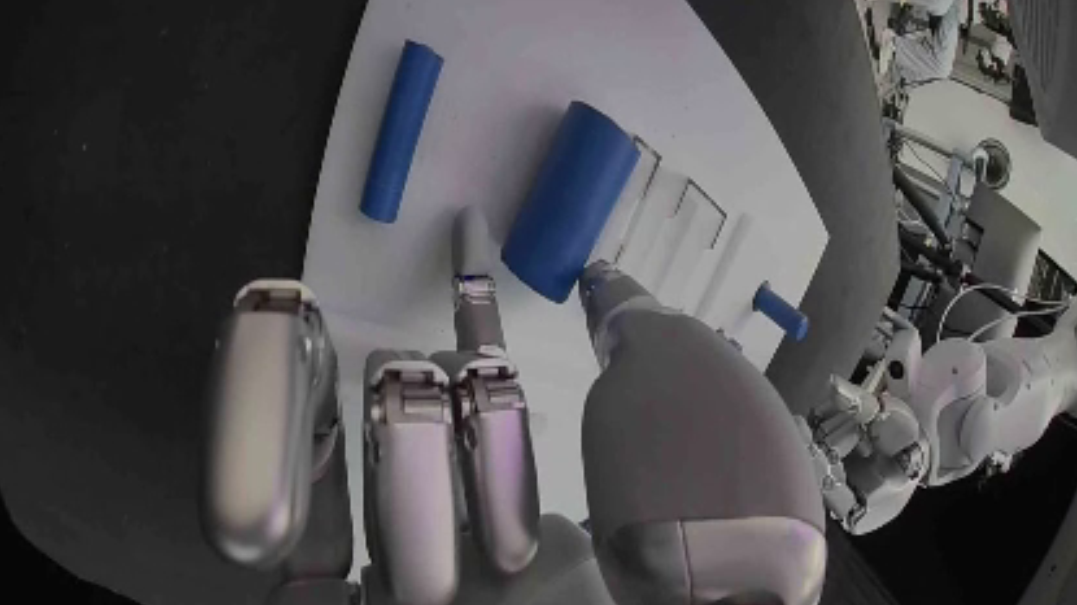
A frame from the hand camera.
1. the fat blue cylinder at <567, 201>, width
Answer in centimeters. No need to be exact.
Roughly 3 centimeters.
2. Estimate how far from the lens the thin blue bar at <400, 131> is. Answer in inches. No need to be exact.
The depth is 4 inches.
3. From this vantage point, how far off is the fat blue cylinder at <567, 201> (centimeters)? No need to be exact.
Approximately 12 centimeters.
